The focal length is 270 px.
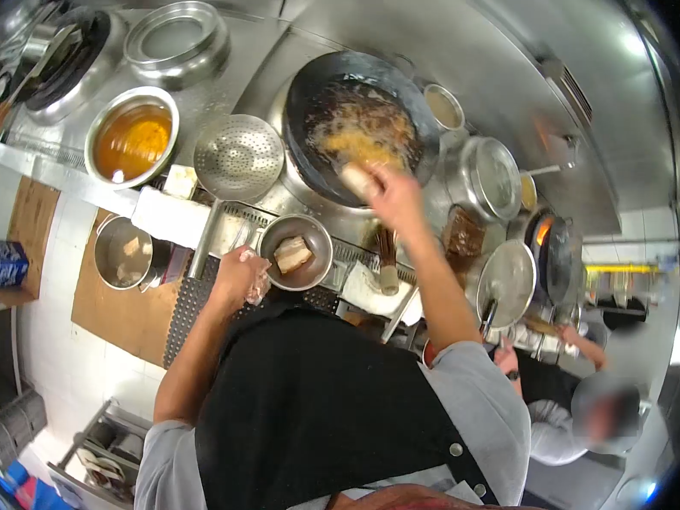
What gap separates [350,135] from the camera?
2.101 ft

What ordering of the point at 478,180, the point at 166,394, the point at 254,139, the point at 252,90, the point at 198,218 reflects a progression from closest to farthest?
1. the point at 166,394
2. the point at 198,218
3. the point at 254,139
4. the point at 252,90
5. the point at 478,180

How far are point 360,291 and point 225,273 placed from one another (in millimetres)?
419

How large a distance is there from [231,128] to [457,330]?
729 mm

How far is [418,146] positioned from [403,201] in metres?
0.39

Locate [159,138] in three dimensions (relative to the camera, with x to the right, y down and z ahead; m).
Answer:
(-0.529, -0.352, 0.598)

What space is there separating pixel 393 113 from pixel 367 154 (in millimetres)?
190

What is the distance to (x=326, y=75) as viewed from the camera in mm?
605

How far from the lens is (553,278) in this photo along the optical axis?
1.05m

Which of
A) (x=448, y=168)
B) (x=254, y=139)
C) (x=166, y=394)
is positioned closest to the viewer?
(x=166, y=394)

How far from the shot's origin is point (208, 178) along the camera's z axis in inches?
24.37

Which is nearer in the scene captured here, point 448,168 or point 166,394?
point 166,394

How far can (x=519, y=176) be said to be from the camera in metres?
0.97

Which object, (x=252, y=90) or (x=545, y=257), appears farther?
(x=545, y=257)

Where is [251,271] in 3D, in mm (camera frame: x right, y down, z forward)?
(-158, 30, 457)

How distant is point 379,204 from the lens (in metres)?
0.45

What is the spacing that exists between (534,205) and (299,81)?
47.52 inches

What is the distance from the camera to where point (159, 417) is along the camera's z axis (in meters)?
0.31

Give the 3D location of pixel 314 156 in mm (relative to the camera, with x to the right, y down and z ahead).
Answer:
(-58, -234, 600)

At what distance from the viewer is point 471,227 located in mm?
1021

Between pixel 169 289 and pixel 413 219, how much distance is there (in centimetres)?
140.3

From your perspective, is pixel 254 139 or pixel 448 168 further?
pixel 448 168

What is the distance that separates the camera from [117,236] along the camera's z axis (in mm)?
743
